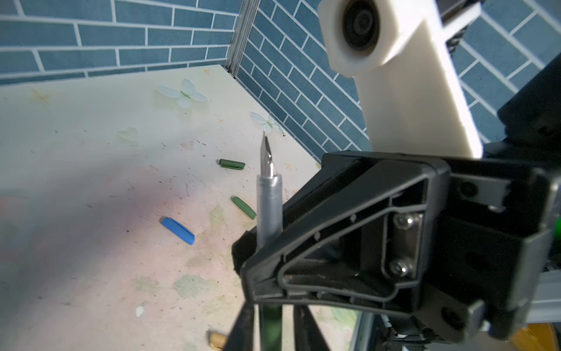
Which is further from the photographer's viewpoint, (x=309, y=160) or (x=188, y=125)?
(x=309, y=160)

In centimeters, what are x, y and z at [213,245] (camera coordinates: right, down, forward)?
(-10.3, 8.6, 34.1)

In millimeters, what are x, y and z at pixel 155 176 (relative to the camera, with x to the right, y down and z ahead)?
(-212, -26, 355)

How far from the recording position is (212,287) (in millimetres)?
307

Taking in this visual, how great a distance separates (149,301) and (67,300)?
8.6cm

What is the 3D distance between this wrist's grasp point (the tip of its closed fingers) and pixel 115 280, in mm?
270

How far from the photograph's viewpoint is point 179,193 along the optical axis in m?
0.359

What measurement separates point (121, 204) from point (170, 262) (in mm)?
114

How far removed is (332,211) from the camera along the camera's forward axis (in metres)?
0.083

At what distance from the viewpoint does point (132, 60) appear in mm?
444

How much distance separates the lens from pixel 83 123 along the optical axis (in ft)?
1.131

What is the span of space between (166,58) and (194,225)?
16.79 inches

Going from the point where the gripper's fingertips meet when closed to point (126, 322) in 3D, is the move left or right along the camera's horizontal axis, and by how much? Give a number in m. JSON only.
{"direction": "left", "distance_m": 0.182}

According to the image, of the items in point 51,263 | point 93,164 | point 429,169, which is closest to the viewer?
point 429,169

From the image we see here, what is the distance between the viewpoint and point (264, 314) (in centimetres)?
8.8

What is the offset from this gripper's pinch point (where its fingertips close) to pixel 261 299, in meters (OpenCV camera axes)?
(-0.004, -0.009, -0.012)

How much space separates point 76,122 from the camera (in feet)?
1.113

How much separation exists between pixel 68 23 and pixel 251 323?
0.519 m

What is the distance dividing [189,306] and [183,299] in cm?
1.3

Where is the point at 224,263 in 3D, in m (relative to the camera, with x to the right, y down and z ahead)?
(-0.082, 0.113, 0.334)

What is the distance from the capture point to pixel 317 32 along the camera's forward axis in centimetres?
52.3

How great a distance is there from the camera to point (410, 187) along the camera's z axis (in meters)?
0.083

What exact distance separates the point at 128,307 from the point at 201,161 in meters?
0.261

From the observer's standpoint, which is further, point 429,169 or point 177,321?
point 177,321

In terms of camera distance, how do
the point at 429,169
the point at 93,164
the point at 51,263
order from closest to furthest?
1. the point at 429,169
2. the point at 51,263
3. the point at 93,164

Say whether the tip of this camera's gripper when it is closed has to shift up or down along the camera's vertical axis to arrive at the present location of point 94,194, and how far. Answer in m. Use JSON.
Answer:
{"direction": "up", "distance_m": 0.049}

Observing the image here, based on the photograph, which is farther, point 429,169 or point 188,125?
point 188,125
